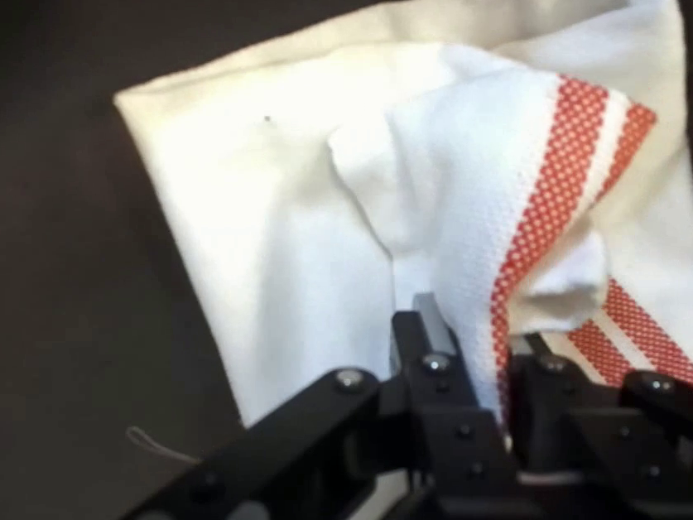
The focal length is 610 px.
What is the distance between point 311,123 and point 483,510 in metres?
0.112

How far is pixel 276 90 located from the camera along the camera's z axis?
16.4 centimetres

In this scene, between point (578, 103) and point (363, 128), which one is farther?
point (363, 128)

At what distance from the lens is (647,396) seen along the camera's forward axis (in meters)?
0.118

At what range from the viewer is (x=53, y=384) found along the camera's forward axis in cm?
17.4

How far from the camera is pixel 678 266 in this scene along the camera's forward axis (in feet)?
0.622

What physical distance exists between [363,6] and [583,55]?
0.193 ft

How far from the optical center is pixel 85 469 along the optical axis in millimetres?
184

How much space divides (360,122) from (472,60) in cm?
3.2

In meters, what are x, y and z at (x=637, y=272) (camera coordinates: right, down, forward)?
(0.091, 0.004, 0.191)

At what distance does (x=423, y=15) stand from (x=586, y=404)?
0.114 m

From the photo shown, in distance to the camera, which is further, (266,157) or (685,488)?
(266,157)

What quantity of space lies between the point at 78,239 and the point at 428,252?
0.095 m

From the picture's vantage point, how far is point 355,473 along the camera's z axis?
120mm

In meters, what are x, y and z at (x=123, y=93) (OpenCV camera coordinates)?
(-0.057, -0.043, 0.156)

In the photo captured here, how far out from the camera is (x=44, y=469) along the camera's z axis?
0.591 feet

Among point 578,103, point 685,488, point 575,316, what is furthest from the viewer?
point 575,316

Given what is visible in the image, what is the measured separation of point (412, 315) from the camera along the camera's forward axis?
0.151m

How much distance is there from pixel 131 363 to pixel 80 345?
0.59 inches

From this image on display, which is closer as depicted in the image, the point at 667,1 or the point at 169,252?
the point at 667,1

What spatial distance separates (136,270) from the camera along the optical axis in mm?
173

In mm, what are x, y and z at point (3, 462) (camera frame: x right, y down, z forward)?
(-100, 59, 176)

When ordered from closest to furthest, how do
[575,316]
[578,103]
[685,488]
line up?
[685,488], [578,103], [575,316]
